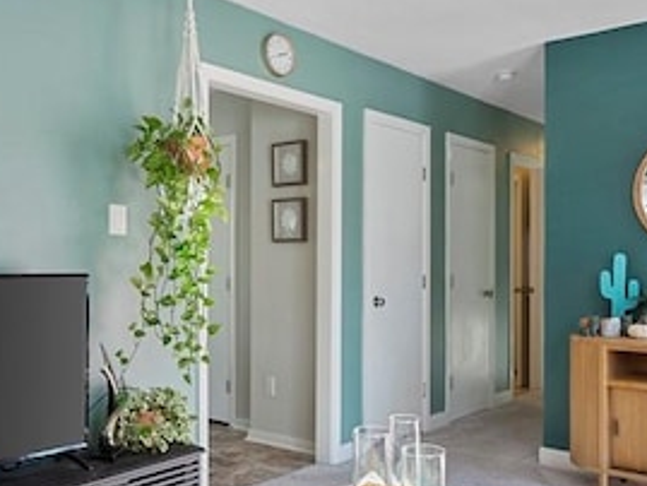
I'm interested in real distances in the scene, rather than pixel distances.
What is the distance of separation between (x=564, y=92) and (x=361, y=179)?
1263 millimetres

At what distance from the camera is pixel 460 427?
484cm

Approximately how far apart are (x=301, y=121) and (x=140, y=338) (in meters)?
1.91

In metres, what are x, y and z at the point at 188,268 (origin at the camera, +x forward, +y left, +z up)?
(2.88, 0.55, -0.11)

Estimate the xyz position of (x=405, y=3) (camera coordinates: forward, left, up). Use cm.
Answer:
(343, -41, 117)

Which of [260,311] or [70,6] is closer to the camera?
[70,6]

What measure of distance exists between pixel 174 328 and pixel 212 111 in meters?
2.35

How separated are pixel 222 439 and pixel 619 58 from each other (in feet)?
10.9

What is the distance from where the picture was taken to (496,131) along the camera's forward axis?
5.57 metres

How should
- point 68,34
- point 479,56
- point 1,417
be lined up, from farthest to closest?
point 479,56 → point 68,34 → point 1,417

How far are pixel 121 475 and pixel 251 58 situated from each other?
6.86 feet

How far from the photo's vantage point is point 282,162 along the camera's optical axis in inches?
176

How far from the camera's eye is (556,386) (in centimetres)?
396

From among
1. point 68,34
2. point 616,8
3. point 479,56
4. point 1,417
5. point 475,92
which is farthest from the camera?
point 475,92

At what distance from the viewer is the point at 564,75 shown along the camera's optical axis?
13.0ft

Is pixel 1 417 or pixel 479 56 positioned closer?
pixel 1 417

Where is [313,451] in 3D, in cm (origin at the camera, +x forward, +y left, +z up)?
(424, 5, -128)

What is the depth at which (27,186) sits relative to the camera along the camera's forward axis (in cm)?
271

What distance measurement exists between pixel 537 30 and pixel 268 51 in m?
1.48

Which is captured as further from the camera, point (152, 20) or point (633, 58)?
point (633, 58)

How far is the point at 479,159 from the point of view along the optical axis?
5.35 meters

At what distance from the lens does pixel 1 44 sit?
8.68 ft

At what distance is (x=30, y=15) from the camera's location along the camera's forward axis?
2.74 meters
